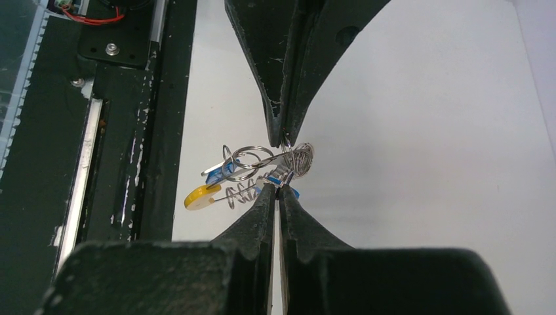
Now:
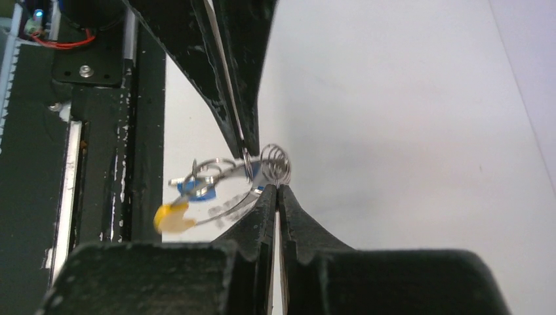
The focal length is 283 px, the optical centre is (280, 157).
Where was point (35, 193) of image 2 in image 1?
[50, 168]
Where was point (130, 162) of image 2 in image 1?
[147, 146]
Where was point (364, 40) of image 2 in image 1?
[391, 46]
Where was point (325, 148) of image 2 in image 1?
[344, 152]
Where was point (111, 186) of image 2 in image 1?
[126, 168]
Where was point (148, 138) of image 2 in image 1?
[167, 123]
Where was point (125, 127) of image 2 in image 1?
[146, 110]
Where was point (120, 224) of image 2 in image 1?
[132, 208]
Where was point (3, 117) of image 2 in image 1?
[25, 88]
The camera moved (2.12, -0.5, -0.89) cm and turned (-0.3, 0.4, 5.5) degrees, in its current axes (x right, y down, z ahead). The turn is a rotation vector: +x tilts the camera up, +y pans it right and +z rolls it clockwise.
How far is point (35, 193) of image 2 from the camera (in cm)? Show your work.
In image 1: (50, 168)
Lens distortion: small
With the camera's turn undone = (50, 168) rotated by (0.3, -0.4, -5.5) degrees = (49, 189)
Parallax in x = 49 − 35 = 14 px
Pixels from centre = 49 − 280 = -231 px
Depth = (focal length × move right − pixels from centre × move ahead) / parallax = (283 × 2.12 − (-231) × (-0.89)) / 14 = (599.96 − 205.59) / 14 = 394.37 / 14 = 28.2 cm
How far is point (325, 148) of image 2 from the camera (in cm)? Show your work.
In image 1: (344, 152)
Lens distortion: small
With the camera's turn undone = (344, 152) rotated by (0.3, -0.4, -5.5) degrees = (341, 145)
Parallax in x = 341 − 325 = 16 px
Pixels from centre = 341 − 280 = 61 px
Depth = (focal length × move right − pixels from centre × move ahead) / parallax = (283 × 2.12 − 61 × (-0.89)) / 16 = (599.96 − (-54.29)) / 16 = 654.25 / 16 = 40.9 cm
